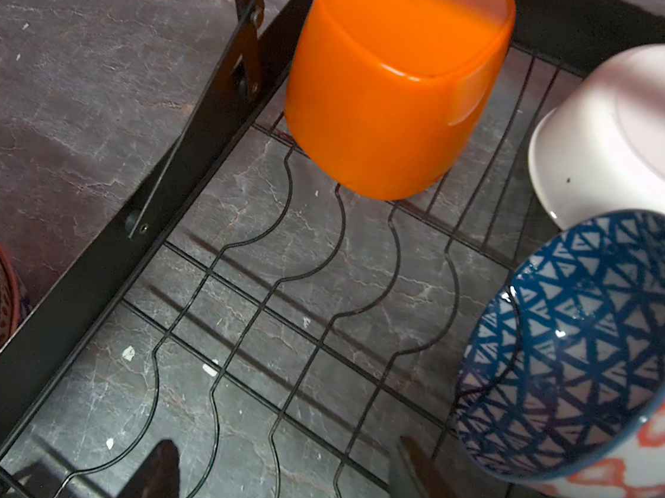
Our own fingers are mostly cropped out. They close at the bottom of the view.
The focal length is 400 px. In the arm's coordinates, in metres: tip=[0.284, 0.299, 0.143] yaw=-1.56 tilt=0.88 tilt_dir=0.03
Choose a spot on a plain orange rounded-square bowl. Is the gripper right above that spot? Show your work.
Plain orange rounded-square bowl: pixel (411, 20)
Going straight down, the gripper lands at: (285, 447)
Offset right in the image ~ 0.057 m
Offset up in the image ~ 0.164 m
Image right, in the arm's axes = (cos(yaw), sin(yaw)) = (cos(-1.56), sin(-1.56)) = (0.011, -1.000)
Image up, in the arm's axes = (-sin(yaw), cos(yaw)) = (1.000, 0.011)
Move = offset right * image right + offset up * image up = 0.057 * (0.011, -1.000) + 0.164 * (1.000, 0.011) = (0.165, -0.055) m
Target = tip + move = (0.284, 0.299) + (0.165, -0.055) = (0.449, 0.244) m
Length of the move = sqrt(0.165**2 + (-0.055)**2) = 0.174 m
Lined up (within 0.02 m)? 0.174 >= 0.02, so no
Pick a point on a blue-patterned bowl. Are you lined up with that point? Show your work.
Blue-patterned bowl: pixel (568, 383)
Going straight down, the gripper lands at: (285, 447)
Offset right in the image ~ 0.140 m
Offset up in the image ~ 0.028 m
Image right, in the arm's axes = (cos(yaw), sin(yaw)) = (cos(-1.56), sin(-1.56)) = (0.011, -1.000)
Image up, in the arm's axes = (-sin(yaw), cos(yaw)) = (1.000, 0.011)
Move = offset right * image right + offset up * image up = 0.140 * (0.011, -1.000) + 0.028 * (1.000, 0.011) = (0.030, -0.140) m
Target = tip + move = (0.284, 0.299) + (0.030, -0.140) = (0.314, 0.159) m
Length of the move = sqrt(0.030**2 + (-0.140)**2) = 0.143 m
Lined up (within 0.02 m)? 0.143 >= 0.02, so no
